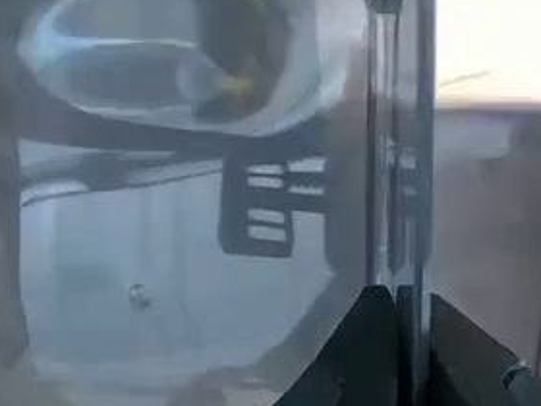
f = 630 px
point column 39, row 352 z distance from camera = 25.5 cm.
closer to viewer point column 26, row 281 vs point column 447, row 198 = Point column 26, row 281.
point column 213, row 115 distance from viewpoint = 22.7 cm.
